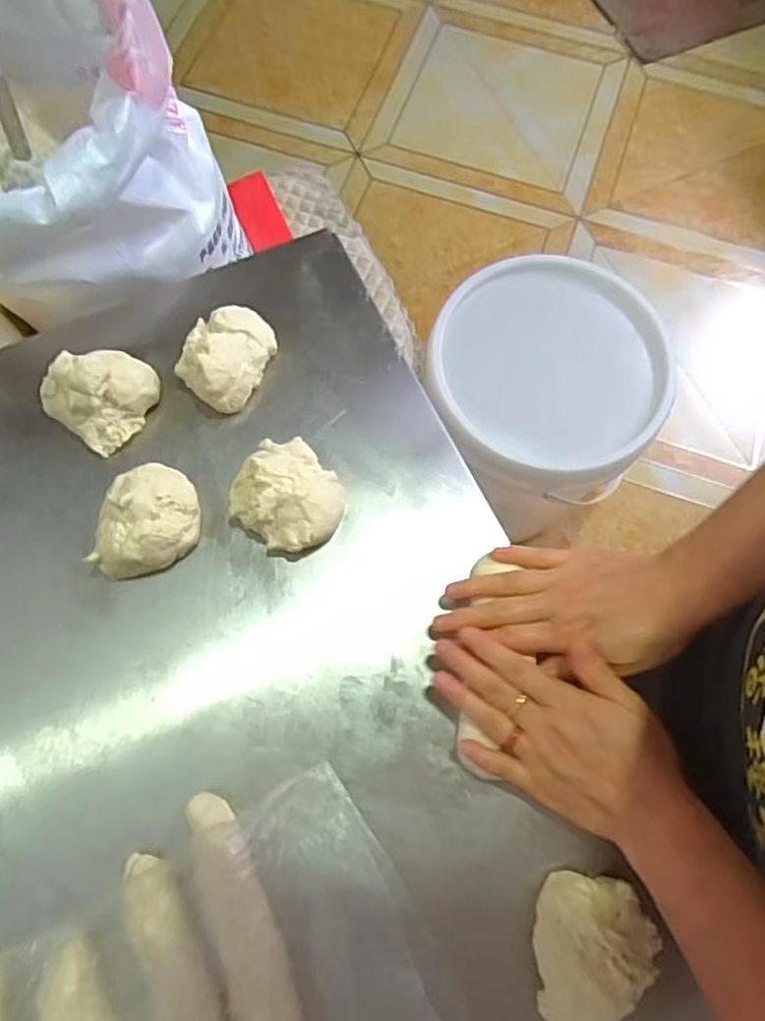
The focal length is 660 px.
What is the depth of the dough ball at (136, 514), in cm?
47.9
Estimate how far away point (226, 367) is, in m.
0.50
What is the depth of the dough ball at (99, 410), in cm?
50.8
